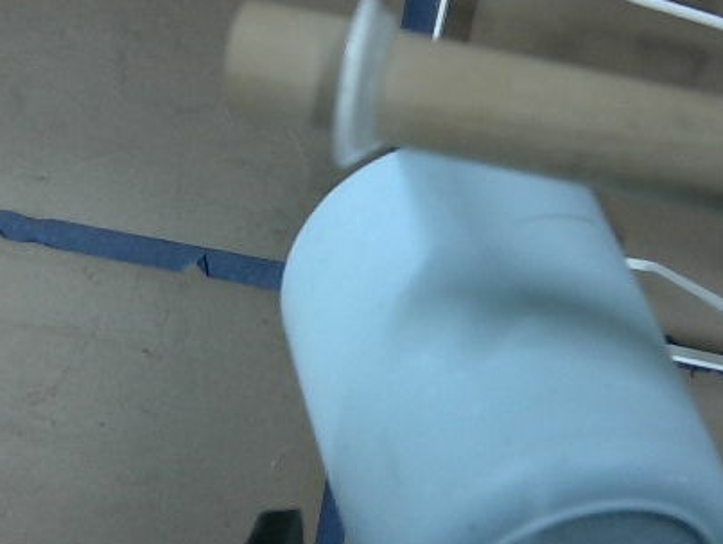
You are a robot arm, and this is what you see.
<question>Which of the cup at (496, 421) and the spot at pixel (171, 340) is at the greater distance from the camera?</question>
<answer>the spot at pixel (171, 340)</answer>
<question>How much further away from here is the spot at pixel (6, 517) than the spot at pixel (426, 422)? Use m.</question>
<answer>around 0.194 m</answer>
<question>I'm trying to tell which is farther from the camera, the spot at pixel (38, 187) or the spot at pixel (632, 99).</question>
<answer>the spot at pixel (38, 187)</answer>
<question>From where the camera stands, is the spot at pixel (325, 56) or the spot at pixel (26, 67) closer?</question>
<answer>the spot at pixel (325, 56)</answer>
